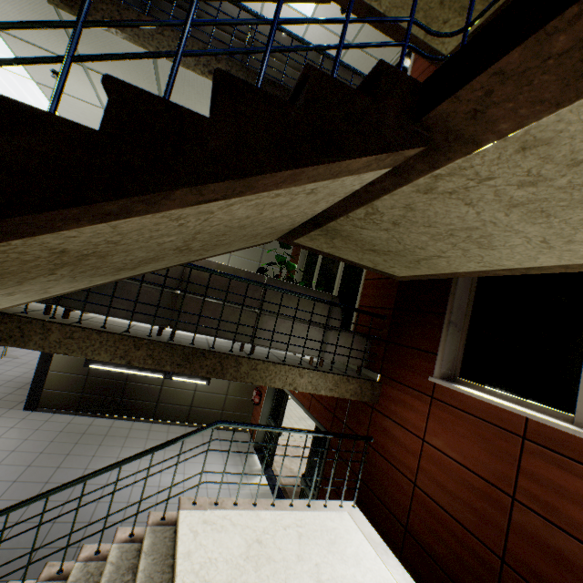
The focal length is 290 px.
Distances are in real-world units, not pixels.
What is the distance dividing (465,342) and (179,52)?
368 cm

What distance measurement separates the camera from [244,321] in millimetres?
3969

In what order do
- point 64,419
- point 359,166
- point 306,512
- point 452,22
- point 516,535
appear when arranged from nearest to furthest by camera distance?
1. point 359,166
2. point 516,535
3. point 306,512
4. point 452,22
5. point 64,419

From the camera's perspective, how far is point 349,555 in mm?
3197

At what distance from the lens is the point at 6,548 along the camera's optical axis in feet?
13.5

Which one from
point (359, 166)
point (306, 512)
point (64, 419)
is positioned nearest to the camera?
point (359, 166)

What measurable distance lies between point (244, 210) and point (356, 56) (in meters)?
7.44

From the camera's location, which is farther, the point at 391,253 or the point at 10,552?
the point at 10,552

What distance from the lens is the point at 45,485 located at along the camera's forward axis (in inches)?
214

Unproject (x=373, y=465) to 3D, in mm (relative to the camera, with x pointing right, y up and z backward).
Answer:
(1133, -2398, -4008)

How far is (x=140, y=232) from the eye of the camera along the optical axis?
4.48ft

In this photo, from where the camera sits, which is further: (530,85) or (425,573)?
(425,573)

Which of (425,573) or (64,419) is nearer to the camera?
(425,573)

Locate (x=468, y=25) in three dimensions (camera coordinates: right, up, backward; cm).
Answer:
(81, 121, -133)

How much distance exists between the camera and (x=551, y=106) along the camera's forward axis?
1.00 m

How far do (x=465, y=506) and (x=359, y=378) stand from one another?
69.2 inches

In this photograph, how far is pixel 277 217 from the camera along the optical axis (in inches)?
78.5

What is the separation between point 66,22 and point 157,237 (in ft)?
2.80

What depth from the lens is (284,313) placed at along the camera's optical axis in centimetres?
417

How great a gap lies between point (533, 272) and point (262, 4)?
732 centimetres

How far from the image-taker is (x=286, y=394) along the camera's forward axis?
814 centimetres

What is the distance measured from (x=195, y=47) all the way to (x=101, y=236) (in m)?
3.43

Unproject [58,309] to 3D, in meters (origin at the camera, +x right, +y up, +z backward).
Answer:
(-3.10, -0.24, -3.88)
